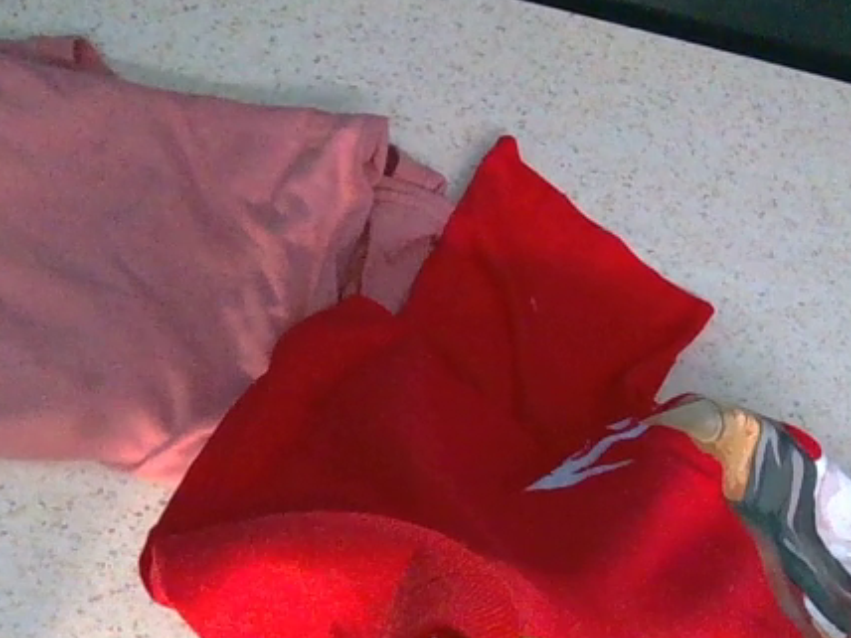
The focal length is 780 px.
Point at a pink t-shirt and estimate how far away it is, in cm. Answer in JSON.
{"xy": [68, 289], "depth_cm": 36.9}
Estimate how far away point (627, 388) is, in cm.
44.9
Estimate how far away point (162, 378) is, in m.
0.366
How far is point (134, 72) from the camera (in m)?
0.436
